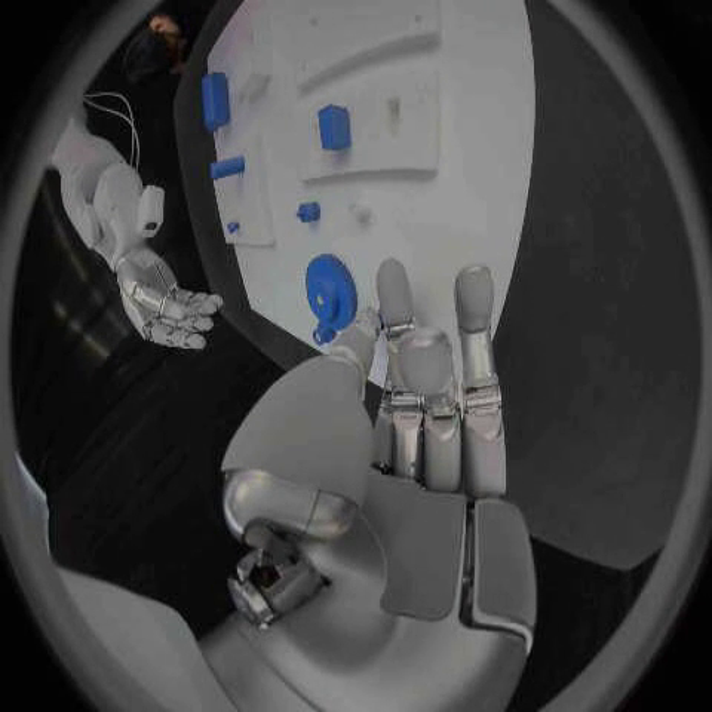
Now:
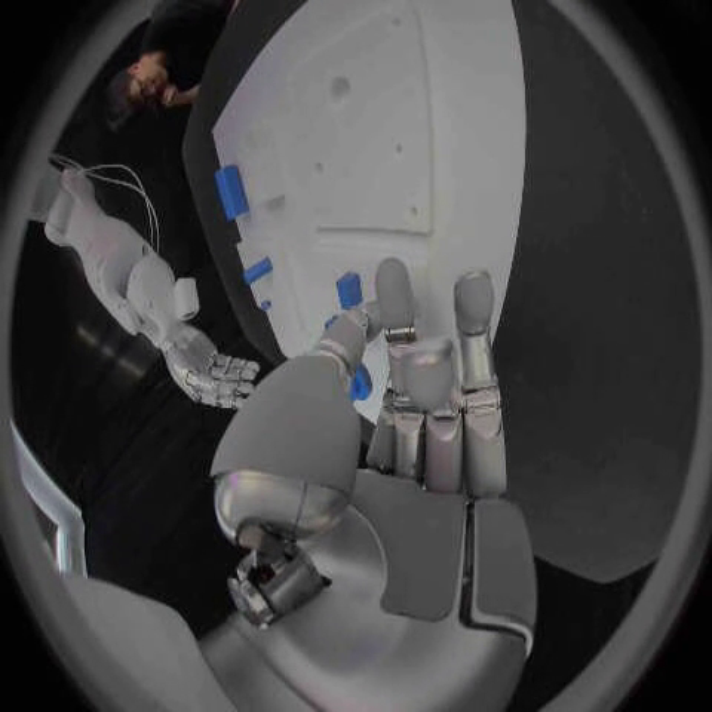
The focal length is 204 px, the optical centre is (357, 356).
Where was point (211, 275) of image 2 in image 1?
[187, 240]
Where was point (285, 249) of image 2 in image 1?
[262, 142]
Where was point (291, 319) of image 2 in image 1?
[259, 238]
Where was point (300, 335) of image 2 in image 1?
[268, 263]
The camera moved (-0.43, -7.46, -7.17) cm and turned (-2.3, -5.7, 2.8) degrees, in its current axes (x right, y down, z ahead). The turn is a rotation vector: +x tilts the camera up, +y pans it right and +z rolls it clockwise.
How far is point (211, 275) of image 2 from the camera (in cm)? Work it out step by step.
In image 1: (187, 240)
Lens distortion: too large to triangulate
Depth by eye: about 65.2 cm
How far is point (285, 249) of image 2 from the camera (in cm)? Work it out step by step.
In image 1: (262, 142)
Lens distortion: too large to triangulate
Depth by eye: about 22.6 cm
